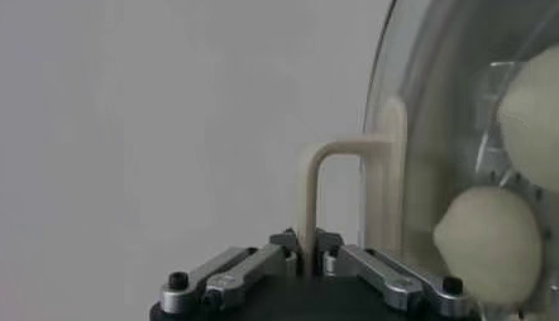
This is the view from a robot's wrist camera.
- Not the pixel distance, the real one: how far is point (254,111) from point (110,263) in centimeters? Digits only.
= 26.2
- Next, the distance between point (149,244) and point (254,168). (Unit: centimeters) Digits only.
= 16.2
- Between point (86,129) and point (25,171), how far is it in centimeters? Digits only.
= 9.3
